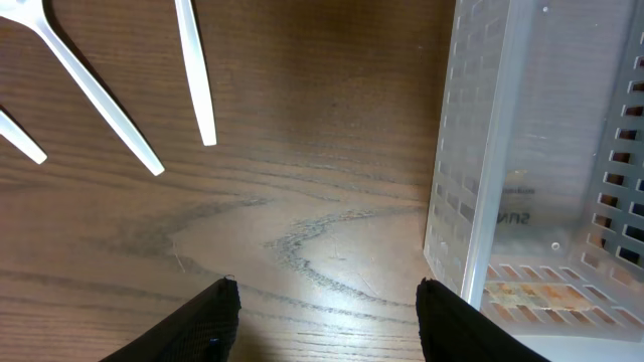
Input: Which answer, left or right, is the true side of the gripper where the spoon seen at (12, 131) sits in the camera view?
Output: left
Input: Could the gripper sweep through the whole right half of the photo and hit the part of the white container seen at (535, 235)?
Output: yes
